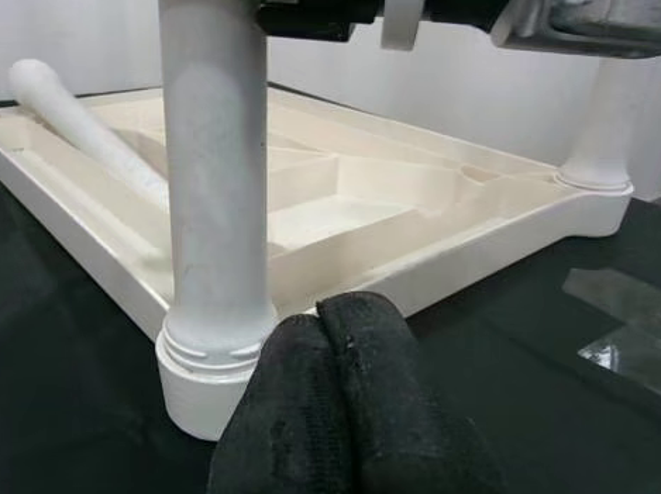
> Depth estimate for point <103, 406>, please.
approx. 25.9 centimeters
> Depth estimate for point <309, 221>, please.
approx. 45.7 centimeters
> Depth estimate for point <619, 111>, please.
approx. 43.2 centimeters
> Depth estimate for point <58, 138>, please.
approx. 50.0 centimeters
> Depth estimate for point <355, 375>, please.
approx. 6.9 centimeters
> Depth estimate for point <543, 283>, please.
approx. 39.7 centimeters
